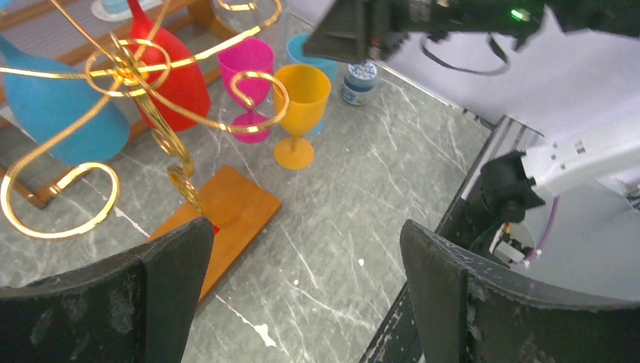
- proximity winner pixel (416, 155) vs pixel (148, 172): pixel (148, 172)
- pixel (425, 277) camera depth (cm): 11.2
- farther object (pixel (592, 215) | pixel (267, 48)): pixel (592, 215)
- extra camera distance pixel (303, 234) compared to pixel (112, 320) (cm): 44.5
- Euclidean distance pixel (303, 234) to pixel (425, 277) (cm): 41.6
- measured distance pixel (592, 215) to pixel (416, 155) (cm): 35.0
